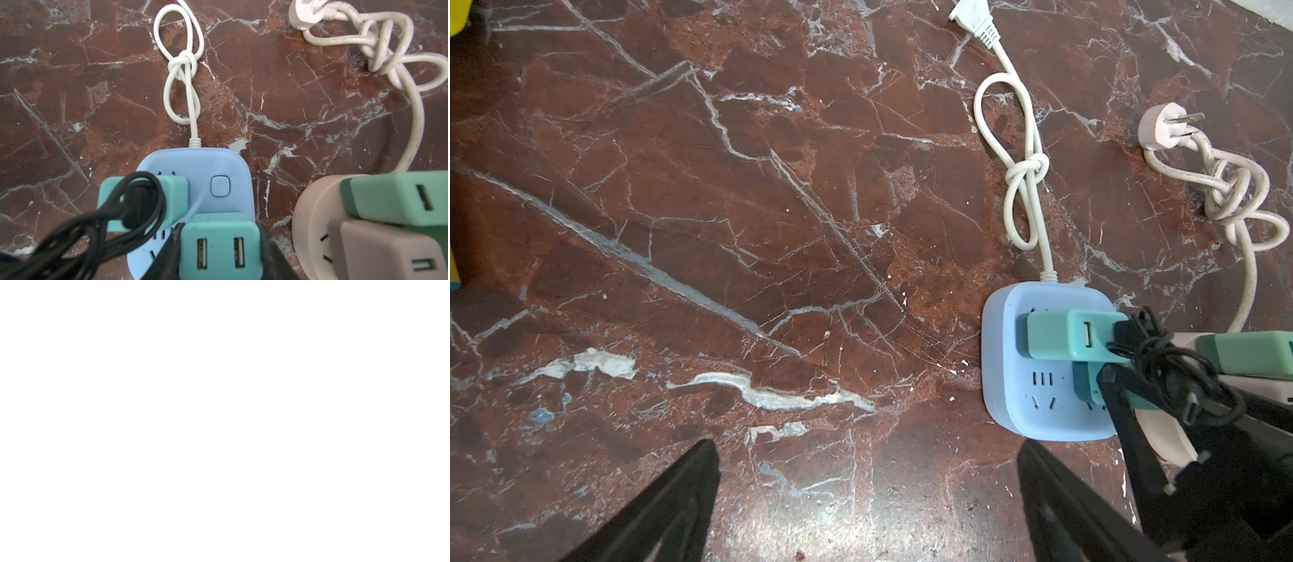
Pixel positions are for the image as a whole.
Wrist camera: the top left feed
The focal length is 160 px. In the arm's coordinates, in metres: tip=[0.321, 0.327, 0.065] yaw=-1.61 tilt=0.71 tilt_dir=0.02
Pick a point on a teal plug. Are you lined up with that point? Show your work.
Teal plug: pixel (220, 244)
Where the gripper would land, going straight down: (216, 231)
Error right in the image ≈ 0.004 m
Error up in the image ≈ -0.001 m
Image right, in the arm's axes = (cos(yaw), sin(yaw)) = (cos(-1.61), sin(-1.61)) = (-0.039, -0.999)
Image up, in the arm's axes = (-sin(yaw), cos(yaw)) = (0.999, -0.039)
Move = error right × image right + error up × image up = 0.004 × (-0.039, -0.999) + (-0.001) × (0.999, -0.039) = (-0.001, -0.004) m
New position = tip + move = (0.321, 0.327) + (-0.001, -0.004) = (0.320, 0.323) m
Distance to move = √((-0.001)² + (-0.004)²) = 0.004 m
Lined up (within 0.02 m)? 0.004 < 0.02, so yes
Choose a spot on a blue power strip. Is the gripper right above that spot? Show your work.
Blue power strip: pixel (218, 164)
Where the gripper would land, going straight down: (216, 231)
Error right in the image ≈ 0.001 m
Error up in the image ≈ 0.040 m
Image right, in the arm's axes = (cos(yaw), sin(yaw)) = (cos(-1.61), sin(-1.61)) = (-0.039, -0.999)
Image up, in the arm's axes = (-sin(yaw), cos(yaw)) = (0.999, -0.039)
Move = error right × image right + error up × image up = 0.001 × (-0.039, -0.999) + 0.040 × (0.999, -0.039) = (0.040, -0.003) m
New position = tip + move = (0.321, 0.327) + (0.040, -0.003) = (0.361, 0.324) m
Distance to move = √(0.040² + (-0.003)²) = 0.040 m
Lined up (within 0.02 m)? 0.040 ≥ 0.02, so no
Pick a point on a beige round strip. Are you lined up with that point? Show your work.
Beige round strip: pixel (312, 218)
Where the gripper would land, going straight down: (216, 231)
Error right in the image ≈ 0.074 m
Error up in the image ≈ 0.001 m
Image right, in the arm's axes = (cos(yaw), sin(yaw)) = (cos(-1.61), sin(-1.61)) = (-0.039, -0.999)
Image up, in the arm's axes = (-sin(yaw), cos(yaw)) = (0.999, -0.039)
Move = error right × image right + error up × image up = 0.074 × (-0.039, -0.999) + 0.001 × (0.999, -0.039) = (-0.002, -0.074) m
New position = tip + move = (0.321, 0.327) + (-0.002, -0.074) = (0.319, 0.253) m
Distance to move = √((-0.002)² + (-0.074)²) = 0.074 m
Lined up (within 0.02 m)? 0.074 ≥ 0.02, so no
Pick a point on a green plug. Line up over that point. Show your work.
Green plug: pixel (387, 193)
Where the gripper would land, going straight down: (216, 231)
Error right in the image ≈ 0.099 m
Error up in the image ≈ 0.020 m
Image right, in the arm's axes = (cos(yaw), sin(yaw)) = (cos(-1.61), sin(-1.61)) = (-0.039, -0.999)
Image up, in the arm's axes = (-sin(yaw), cos(yaw)) = (0.999, -0.039)
Move = error right × image right + error up × image up = 0.099 × (-0.039, -0.999) + 0.020 × (0.999, -0.039) = (0.016, -0.100) m
New position = tip + move = (0.321, 0.327) + (0.016, -0.100) = (0.337, 0.227) m
Distance to move = √(0.016² + (-0.100)²) = 0.101 m
Lined up before moving (within 0.02 m)? 0.101 ≥ 0.02, so no
